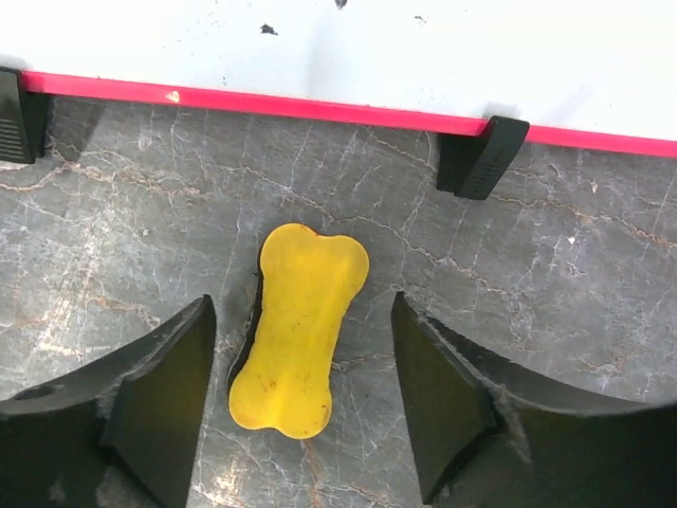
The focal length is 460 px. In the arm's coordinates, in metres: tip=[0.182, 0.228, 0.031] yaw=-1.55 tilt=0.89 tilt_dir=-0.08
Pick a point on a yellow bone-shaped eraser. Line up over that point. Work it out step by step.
Yellow bone-shaped eraser: at (296, 328)
Spot straight below the gripper: (301, 304)
Gap right in the picture ≈ -0.002 m
Gap up in the picture ≈ -0.009 m
Picture right, in the arm's axes = (cos(yaw), sin(yaw)) = (cos(-1.55), sin(-1.55)) = (0.021, -1.000)
Picture up, in the arm's axes = (-sin(yaw), cos(yaw)) = (1.000, 0.021)
Move = gap right × picture right + gap up × picture up = -0.002 × (0.021, -1.000) + (-0.009) × (1.000, 0.021) = (-0.009, 0.002) m
Goal = tip + move = (0.182, 0.228) + (-0.009, 0.002) = (0.173, 0.230) m
Length of the move = √((-0.009)² + 0.002²) = 0.009 m
Lined up before the move (within 0.02 m)? 0.009 < 0.02, so yes
